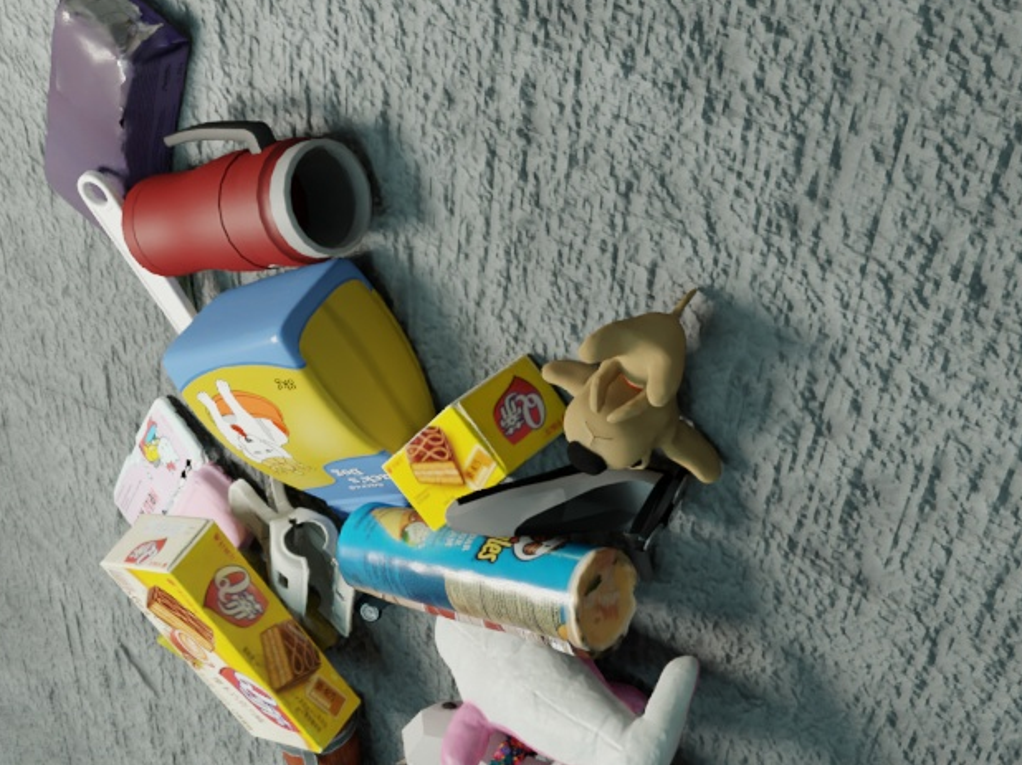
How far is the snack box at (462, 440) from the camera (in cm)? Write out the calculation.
Edge pixels: (405, 498), (553, 387)
Actual span across the line of sight ≈ 12.7 cm
Apparent span = √((553 − 405)² + (498 − 387)²) = 185 px
Focal length ≈ 1520 px
Distance from the camera = focal length × actual span / apparent span = 1520 × 12.7 / 185 = 104.3 cm
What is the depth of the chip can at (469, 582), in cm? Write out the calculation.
Edge pixels: (337, 549), (636, 608)
Actual span across the line of sight ≈ 21.7 cm
Apparent span = √((636 − 337)² + (608 − 549)²) = 305 px
Distance from the camera = focal length × actual span / apparent span = 1520 × 21.7 / 305 = 108.1 cm
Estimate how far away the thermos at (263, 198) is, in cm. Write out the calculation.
Edge pixels: (120, 206), (374, 188)
Actual span across the line of sight ≈ 17.9 cm
Apparent span = √((374 − 120)² + (206 − 188)²) = 255 px
Distance from the camera = focal length × actual span / apparent span = 1520 × 17.9 / 255 = 106.7 cm
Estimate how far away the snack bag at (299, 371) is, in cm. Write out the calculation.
Edge pixels: (222, 293), (403, 504)
Actual span across the line of sight ≈ 20.8 cm
Apparent span = √((403 − 222)² + (504 − 293)²) = 278 px
Distance from the camera = focal length × actual span / apparent span = 1520 × 20.8 / 278 = 113.7 cm
